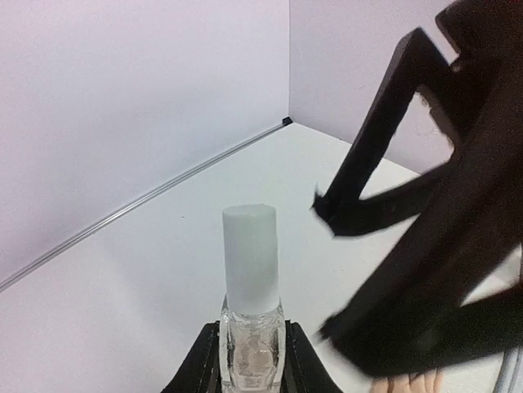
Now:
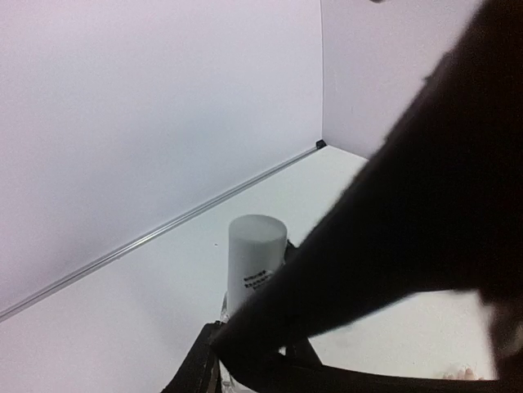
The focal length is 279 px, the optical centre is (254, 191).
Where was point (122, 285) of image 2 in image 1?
[100, 256]
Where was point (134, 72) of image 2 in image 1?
[108, 56]
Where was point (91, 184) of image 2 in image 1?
[70, 163]
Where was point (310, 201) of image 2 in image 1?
[275, 174]
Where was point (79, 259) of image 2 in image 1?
[60, 235]
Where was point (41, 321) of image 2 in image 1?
[27, 295]
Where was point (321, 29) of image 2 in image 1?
[291, 11]
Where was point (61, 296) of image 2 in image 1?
[45, 270]
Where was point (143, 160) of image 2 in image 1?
[118, 139]
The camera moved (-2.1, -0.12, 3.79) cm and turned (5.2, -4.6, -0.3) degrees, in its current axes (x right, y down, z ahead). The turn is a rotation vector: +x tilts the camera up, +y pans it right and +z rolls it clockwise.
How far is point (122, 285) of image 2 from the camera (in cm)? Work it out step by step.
Same point in image 1: (100, 256)
Lens distortion: too large to triangulate
Estimated depth ≈ 42.0 cm
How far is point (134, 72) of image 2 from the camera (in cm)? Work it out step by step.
Same point in image 1: (108, 56)
Lens distortion: too large to triangulate
Estimated depth ≈ 42.4 cm
